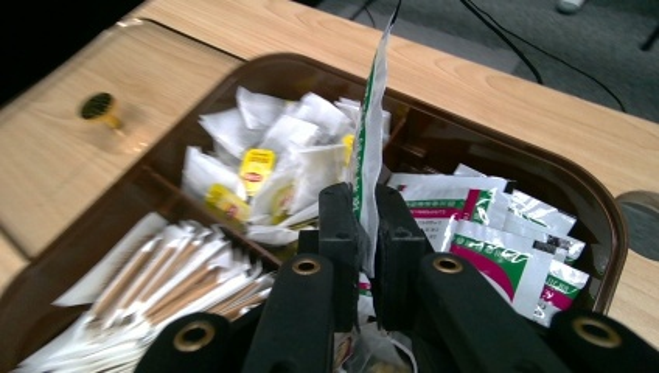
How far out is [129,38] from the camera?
0.39m

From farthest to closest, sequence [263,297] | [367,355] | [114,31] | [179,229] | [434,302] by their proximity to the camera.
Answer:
[114,31]
[179,229]
[263,297]
[367,355]
[434,302]

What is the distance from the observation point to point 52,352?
0.18 metres

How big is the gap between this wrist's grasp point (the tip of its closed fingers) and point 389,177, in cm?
13.7

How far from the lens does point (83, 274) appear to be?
0.20m

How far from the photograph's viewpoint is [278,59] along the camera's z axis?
0.813 feet

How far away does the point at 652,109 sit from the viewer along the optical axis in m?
0.97

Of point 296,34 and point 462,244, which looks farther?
point 296,34

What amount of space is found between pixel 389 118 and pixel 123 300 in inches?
7.87

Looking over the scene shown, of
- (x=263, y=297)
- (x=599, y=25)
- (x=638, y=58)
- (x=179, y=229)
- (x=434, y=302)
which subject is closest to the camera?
(x=434, y=302)

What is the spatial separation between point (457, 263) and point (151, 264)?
194 mm

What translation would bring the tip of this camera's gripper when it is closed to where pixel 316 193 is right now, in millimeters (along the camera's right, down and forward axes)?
(-17, -2, 96)

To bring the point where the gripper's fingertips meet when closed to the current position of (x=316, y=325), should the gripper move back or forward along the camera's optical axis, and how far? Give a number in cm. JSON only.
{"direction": "back", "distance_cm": 5.9}

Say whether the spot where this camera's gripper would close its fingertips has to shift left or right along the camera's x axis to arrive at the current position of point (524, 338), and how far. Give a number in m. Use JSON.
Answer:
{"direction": "right", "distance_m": 0.021}

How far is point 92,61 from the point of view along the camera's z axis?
0.37 m

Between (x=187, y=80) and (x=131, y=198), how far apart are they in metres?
0.17

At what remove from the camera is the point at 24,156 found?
1.039 ft

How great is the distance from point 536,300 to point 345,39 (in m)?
0.28

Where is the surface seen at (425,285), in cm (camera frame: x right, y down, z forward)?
(1.9, 2.0, 6.7)

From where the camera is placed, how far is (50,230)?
27.2 centimetres

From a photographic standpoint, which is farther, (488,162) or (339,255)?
(488,162)

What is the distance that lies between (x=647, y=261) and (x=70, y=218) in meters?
0.41

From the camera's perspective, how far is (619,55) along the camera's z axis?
1085 mm

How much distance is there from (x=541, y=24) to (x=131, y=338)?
1.49m

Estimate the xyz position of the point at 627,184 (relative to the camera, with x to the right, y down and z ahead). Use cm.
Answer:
(20.3, -0.1, 22.9)

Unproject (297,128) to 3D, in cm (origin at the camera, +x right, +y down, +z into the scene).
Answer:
(-2.1, -3.8, 22.3)
